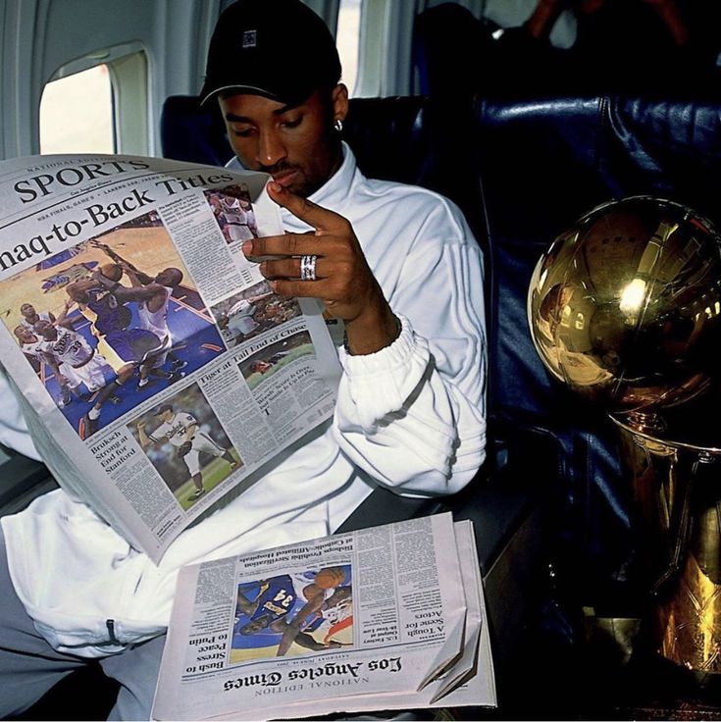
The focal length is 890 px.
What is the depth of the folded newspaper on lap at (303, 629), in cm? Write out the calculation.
Edge pixels: (162, 655), (489, 631)
Actual span ≈ 37.9 cm
Span in the image = √((489 − 162)² + (655 − 631)²) = 328 px
Depth = focal length × actual span / span in the image = 890 × 37.9 / 328 = 102.8 cm
